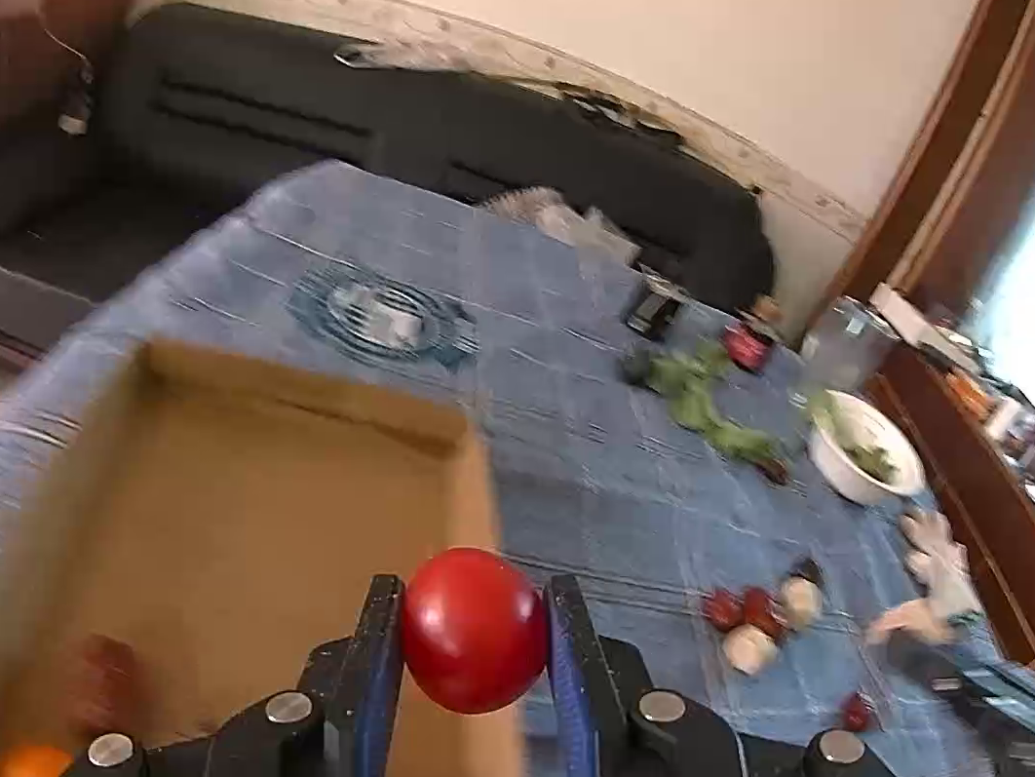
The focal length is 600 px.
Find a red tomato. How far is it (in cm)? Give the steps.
Pixel: (477, 636)
Edge pixels: (402, 630), (547, 630)
Span in the image = 547 − 402 = 145 px
Actual span ≈ 2.7 cm
Depth = focal length × actual span / span in the image = 600 × 2.7 / 145 = 11.2 cm
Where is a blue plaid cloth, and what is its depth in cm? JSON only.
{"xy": [612, 495], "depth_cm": 40.4}
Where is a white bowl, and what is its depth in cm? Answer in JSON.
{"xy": [866, 425], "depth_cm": 58.4}
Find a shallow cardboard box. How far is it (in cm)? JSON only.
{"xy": [216, 522], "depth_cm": 27.1}
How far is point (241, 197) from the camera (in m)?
1.27
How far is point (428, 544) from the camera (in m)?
0.32
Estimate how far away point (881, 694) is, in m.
0.34
